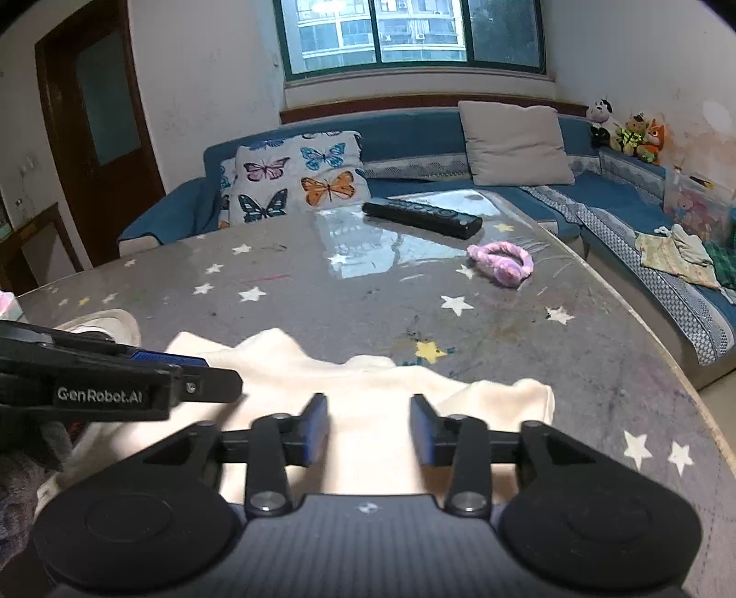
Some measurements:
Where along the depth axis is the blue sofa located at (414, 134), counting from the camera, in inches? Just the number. 60.6
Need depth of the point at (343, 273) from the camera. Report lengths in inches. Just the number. 13.2
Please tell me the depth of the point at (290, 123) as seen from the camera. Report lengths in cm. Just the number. 171.2
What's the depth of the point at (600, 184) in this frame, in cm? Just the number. 143.0
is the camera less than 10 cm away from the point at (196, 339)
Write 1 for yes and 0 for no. 0
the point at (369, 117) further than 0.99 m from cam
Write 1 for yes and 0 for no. 1
